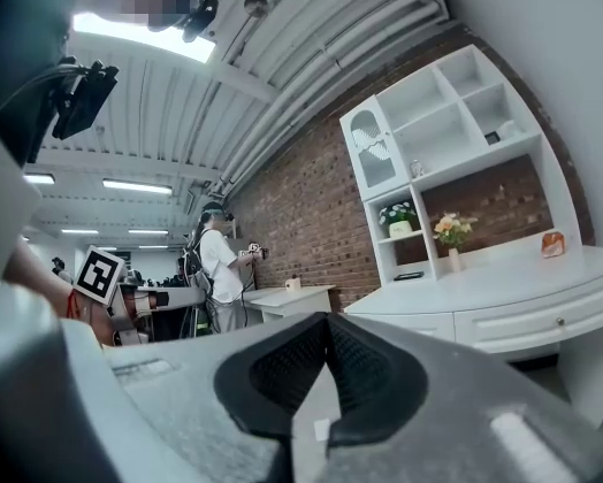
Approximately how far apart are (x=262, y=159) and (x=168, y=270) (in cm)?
472.2

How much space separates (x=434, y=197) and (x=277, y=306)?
1.245 metres

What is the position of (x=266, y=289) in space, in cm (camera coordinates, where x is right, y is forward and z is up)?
(-42.6, 209.1, -57.6)

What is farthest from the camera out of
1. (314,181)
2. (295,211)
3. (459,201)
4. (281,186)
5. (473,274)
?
(281,186)

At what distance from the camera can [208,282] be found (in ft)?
4.156

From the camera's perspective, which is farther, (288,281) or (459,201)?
(288,281)

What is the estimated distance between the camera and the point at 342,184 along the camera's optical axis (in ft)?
4.778

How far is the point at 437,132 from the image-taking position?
745mm

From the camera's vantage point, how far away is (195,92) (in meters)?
1.484

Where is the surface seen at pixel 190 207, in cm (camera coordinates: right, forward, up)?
(-264.8, 380.5, 75.0)

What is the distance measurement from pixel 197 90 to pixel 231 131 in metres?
0.807

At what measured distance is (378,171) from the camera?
2.862ft

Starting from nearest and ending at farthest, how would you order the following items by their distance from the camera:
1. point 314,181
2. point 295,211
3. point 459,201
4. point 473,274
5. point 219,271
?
point 473,274 → point 459,201 → point 219,271 → point 314,181 → point 295,211

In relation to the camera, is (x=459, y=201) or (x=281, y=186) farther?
(x=281, y=186)

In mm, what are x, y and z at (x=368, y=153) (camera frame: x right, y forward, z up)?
(395, 908, 527)

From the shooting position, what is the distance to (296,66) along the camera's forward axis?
136.5cm

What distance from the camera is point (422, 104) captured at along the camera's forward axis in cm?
79.1

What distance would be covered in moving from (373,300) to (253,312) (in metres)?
1.224

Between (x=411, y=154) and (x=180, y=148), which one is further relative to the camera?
(x=180, y=148)

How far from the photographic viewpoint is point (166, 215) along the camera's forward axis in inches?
173.97

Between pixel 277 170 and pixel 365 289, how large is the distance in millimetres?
1818

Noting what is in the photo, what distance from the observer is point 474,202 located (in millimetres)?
707

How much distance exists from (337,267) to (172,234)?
17.531 feet
